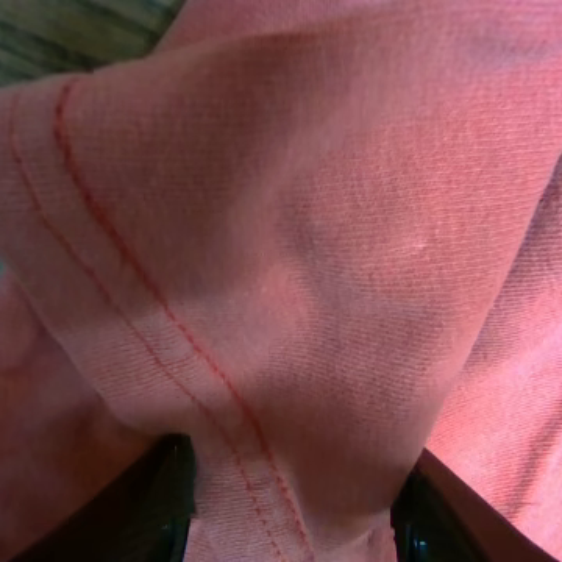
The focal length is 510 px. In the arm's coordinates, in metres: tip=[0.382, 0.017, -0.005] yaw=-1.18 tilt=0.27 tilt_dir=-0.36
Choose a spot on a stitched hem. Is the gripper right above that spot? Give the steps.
Stitched hem: pixel (169, 327)
Spot straight below the gripper: (289, 461)
Offset right in the picture ≈ -0.021 m
Offset up in the picture ≈ 0.028 m
Picture right, in the arm's axes = (cos(yaw), sin(yaw)) = (cos(-1.18), sin(-1.18)) = (0.381, -0.925)
Picture up, in the arm's axes = (-sin(yaw), cos(yaw)) = (0.925, 0.381)
Move = offset right · picture right + offset up · picture up = -0.021 · (0.381, -0.925) + 0.028 · (0.925, 0.381) = (0.018, 0.030) m
New position = tip + move = (0.382, 0.017) + (0.018, 0.030) = (0.400, 0.047) m
Length of the move = √(0.018² + 0.030²) = 0.035 m
Lined up (within 0.02 m)? 0.035 ≥ 0.02, so no
